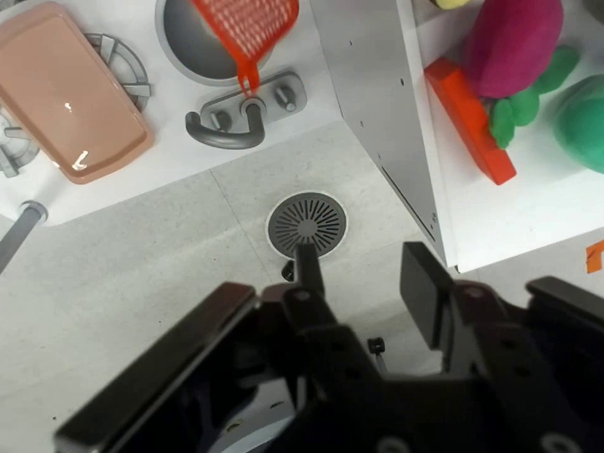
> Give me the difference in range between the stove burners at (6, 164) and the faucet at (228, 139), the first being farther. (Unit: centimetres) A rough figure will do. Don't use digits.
fourteen centimetres
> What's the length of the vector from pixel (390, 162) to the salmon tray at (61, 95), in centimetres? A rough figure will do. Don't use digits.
forty-six centimetres
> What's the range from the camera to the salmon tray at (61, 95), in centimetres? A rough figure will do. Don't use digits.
sixty-two centimetres
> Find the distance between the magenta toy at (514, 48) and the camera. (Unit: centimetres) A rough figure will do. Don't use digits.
twenty-five centimetres
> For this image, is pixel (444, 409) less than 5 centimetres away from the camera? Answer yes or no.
no
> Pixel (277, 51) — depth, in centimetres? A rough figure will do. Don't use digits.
sixty-three centimetres
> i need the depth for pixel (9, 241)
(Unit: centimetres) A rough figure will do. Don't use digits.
sixty-four centimetres
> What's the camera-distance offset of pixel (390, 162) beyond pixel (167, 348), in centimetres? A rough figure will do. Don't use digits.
thirty-five centimetres
